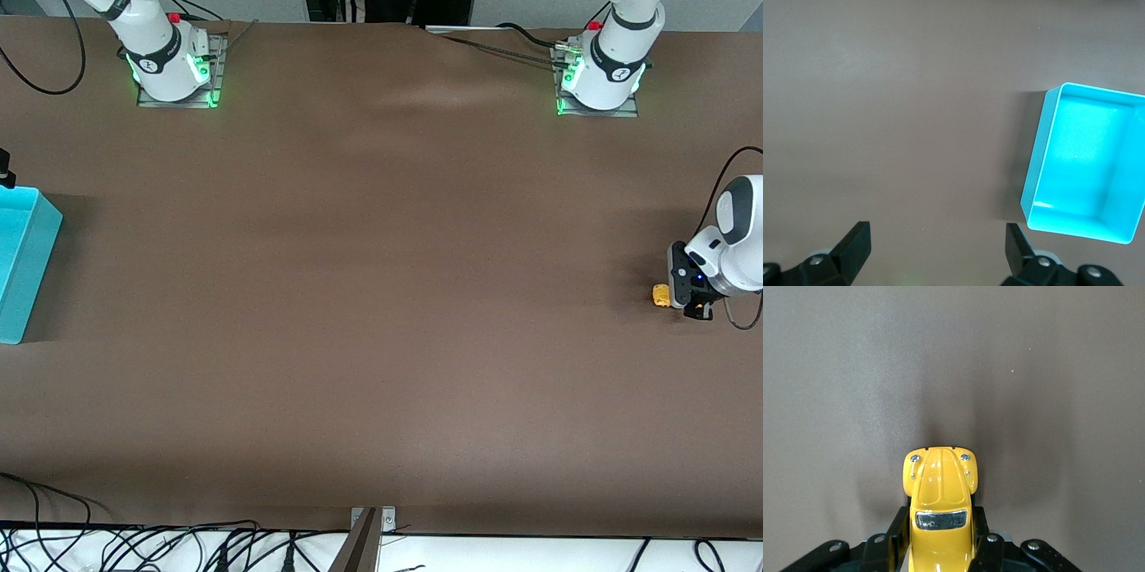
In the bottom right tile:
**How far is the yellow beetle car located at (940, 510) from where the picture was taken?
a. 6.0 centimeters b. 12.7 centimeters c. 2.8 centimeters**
b.

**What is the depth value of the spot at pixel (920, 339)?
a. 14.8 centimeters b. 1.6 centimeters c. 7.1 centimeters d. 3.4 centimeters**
a.

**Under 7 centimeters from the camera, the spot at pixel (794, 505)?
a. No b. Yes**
a.

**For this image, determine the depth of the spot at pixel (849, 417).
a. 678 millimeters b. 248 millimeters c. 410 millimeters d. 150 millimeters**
d.

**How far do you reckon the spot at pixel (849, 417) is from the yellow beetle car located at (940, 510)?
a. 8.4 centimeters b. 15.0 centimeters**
a.

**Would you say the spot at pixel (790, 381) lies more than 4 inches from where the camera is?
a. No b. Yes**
b.

